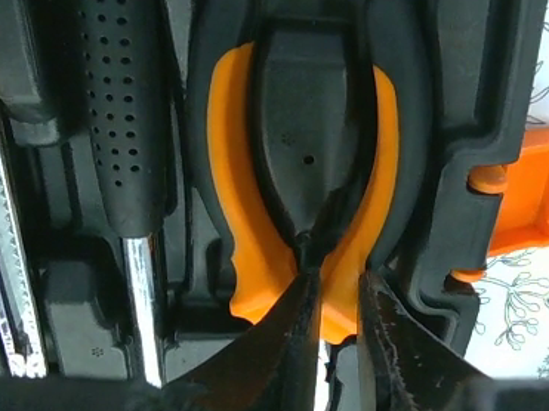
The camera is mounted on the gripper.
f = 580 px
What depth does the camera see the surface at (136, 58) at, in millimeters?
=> Roughly 137 millimeters.
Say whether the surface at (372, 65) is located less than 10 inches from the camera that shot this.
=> Yes.
